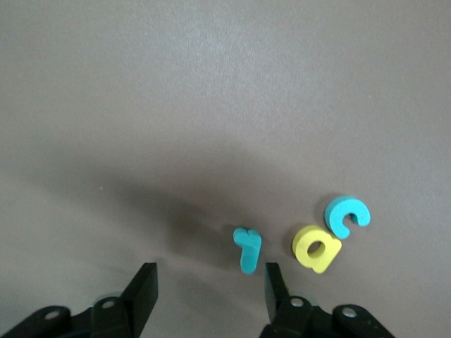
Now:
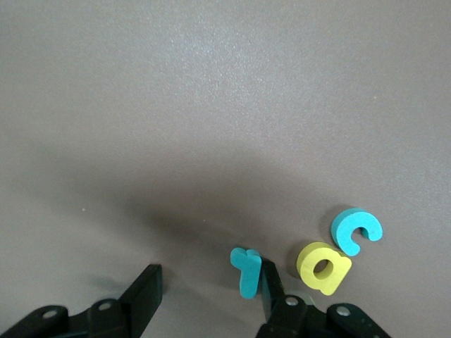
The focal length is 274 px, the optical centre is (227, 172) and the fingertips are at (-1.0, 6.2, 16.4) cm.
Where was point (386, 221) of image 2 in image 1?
[374, 209]
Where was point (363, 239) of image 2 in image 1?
[353, 224]
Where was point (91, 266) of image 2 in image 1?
[95, 255]
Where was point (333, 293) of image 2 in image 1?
[324, 272]
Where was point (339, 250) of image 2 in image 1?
[331, 233]
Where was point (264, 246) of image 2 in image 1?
[264, 227]
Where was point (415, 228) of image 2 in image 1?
[399, 216]
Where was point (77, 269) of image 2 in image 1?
[80, 257]
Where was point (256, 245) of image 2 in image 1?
[257, 226]
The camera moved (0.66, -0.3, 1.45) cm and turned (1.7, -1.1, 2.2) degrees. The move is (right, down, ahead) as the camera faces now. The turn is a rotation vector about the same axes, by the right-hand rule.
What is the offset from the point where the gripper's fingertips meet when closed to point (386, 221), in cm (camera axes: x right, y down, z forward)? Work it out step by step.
Same point in image 1: (374, 209)
Lens distortion: small
With the camera's turn undone = (374, 209) rotated by (-1.7, 1.1, -2.2) degrees = (383, 212)
Disparity in y = 212 - 221 = -9 px, too small to triangulate
Depth by eye ≈ 14.9 cm
Right of the camera = (x - centre x) × depth / focal length = (386 - 227) × 14.9 / 274 = 8.6 cm
Down from the camera = (y - centre y) × depth / focal length = (221 - 172) × 14.9 / 274 = 2.7 cm
From the fingertips = (right, down, depth) - fingertips = (8.6, 2.7, 14.9) - (-1.0, 6.2, 16.4) = (9.6, -3.5, -1.5) cm
Between the fingers? no
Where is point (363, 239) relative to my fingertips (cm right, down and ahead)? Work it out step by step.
Same point in image 1: (353, 224)
Lens distortion: small
With the camera's turn undone = (353, 224) rotated by (-1.7, 1.1, -2.2) degrees = (362, 228)
Disparity in y = 228 - 239 = -11 px
Pixels from centre = 228 - 172 = 56 px
Depth = (focal length × move down - pixels from centre × move ahead) / disparity = (274 × (-0.3) - 56 × 1.45) / (-11) = (-82.2 - 81.2) / (-11) = -163.4 / (-11) = 14.9 cm
Right of the camera = (x - centre x) × depth / focal length = (363 - 227) × 14.9 / 274 = 7.4 cm
Down from the camera = (y - centre y) × depth / focal length = (239 - 172) × 14.9 / 274 = 3.6 cm
From the fingertips = (right, down, depth) - fingertips = (7.4, 3.6, 14.9) - (-1.0, 6.2, 16.4) = (8.4, -2.6, -1.5) cm
Between the fingers? no
